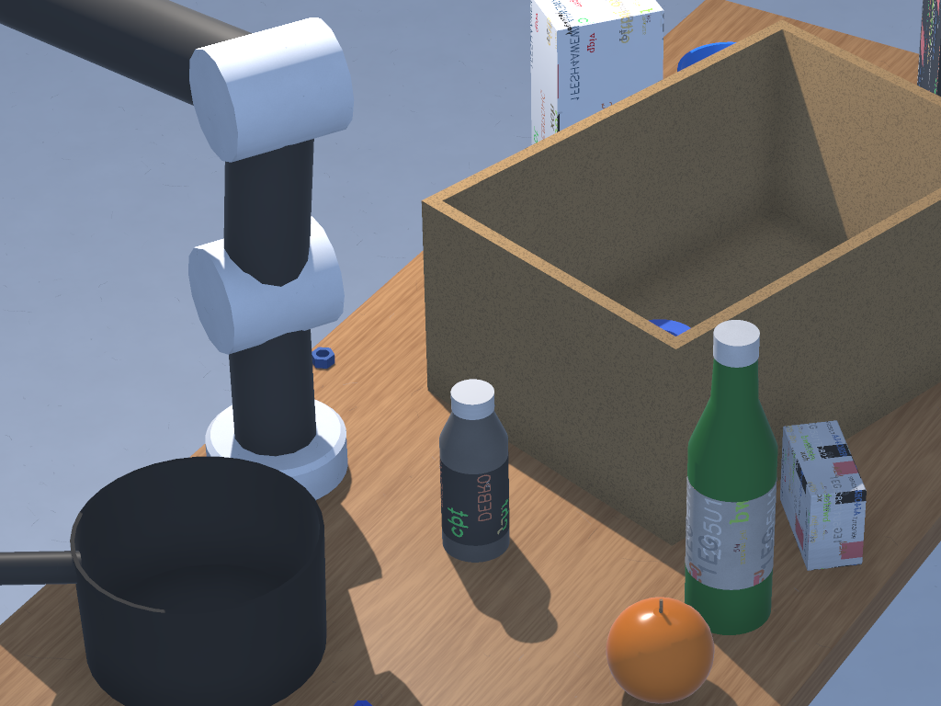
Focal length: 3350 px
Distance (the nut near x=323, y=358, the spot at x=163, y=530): 0.27m
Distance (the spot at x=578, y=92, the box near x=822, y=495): 0.51m
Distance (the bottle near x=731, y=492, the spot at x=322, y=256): 0.34m
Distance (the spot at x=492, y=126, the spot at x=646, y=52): 1.47m
